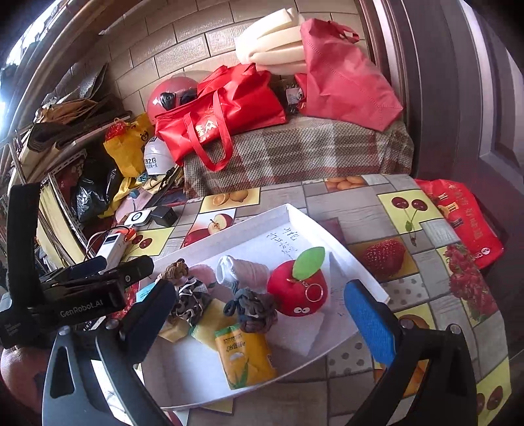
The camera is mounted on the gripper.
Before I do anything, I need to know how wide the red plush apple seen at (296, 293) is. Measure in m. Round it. 0.07
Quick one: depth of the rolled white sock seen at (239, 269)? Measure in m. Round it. 0.23
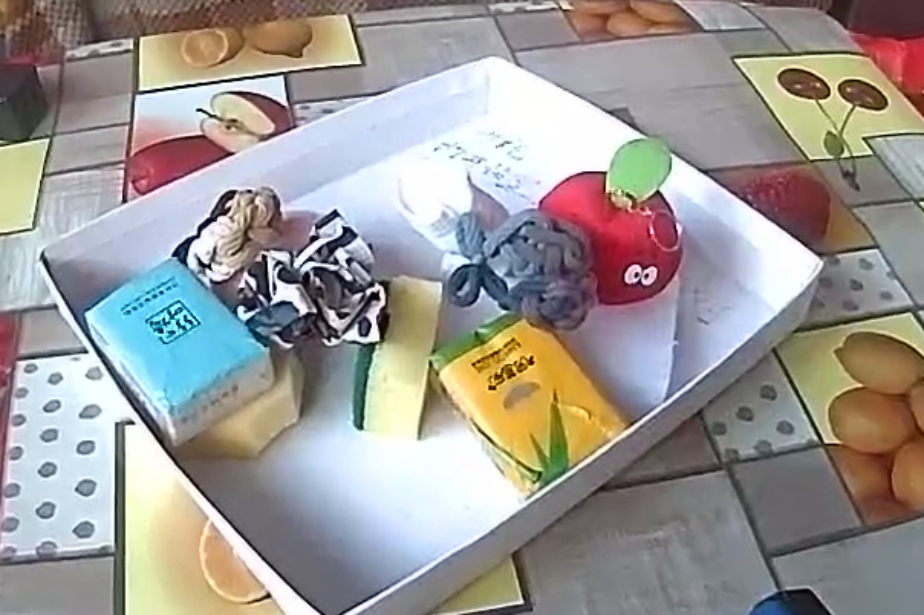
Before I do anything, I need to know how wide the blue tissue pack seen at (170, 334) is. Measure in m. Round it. 0.06
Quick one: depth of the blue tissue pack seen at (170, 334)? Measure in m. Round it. 0.39
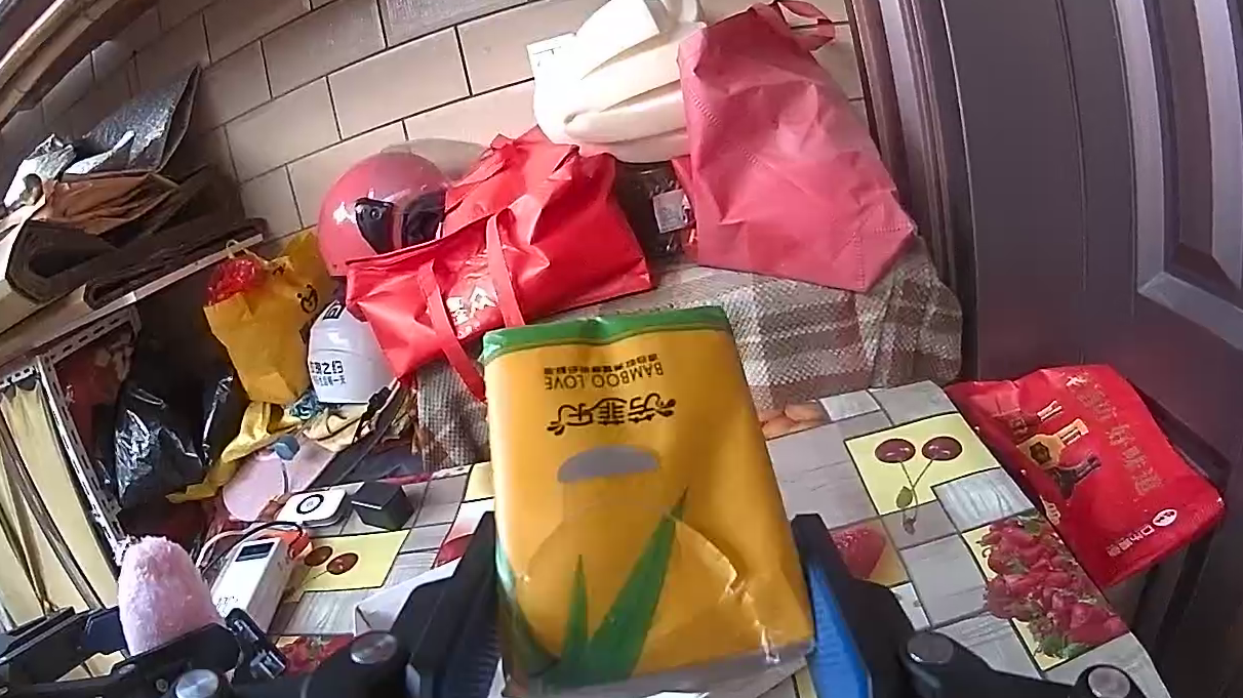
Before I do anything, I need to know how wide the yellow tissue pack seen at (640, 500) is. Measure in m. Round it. 0.05
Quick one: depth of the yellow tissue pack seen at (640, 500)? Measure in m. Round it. 0.10
